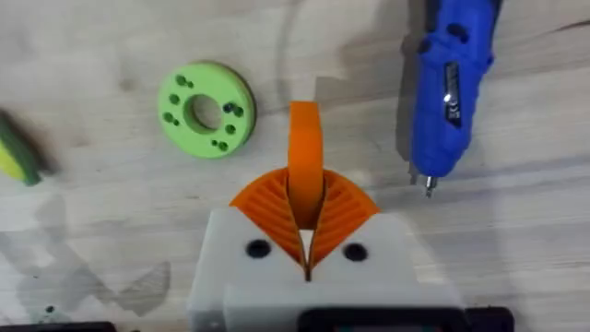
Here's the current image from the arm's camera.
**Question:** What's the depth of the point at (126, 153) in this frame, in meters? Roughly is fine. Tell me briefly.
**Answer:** The estimated depth of the point at (126, 153) from the camera is 0.36 meters.

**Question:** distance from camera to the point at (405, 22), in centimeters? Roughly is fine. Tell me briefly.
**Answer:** From the viewpoint of this photo, the point at (405, 22) is 28 centimeters away.

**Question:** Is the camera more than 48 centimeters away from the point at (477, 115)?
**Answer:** No

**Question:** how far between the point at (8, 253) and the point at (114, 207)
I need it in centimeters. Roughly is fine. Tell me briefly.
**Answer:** The distance of the point at (8, 253) from the point at (114, 207) is about 19 centimeters.

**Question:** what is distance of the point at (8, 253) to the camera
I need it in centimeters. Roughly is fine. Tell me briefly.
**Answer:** The point at (8, 253) has a depth from the camera of 44 centimeters.

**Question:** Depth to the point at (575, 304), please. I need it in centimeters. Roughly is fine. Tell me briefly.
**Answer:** The point at (575, 304) appears at a camera distance of 35 centimeters.

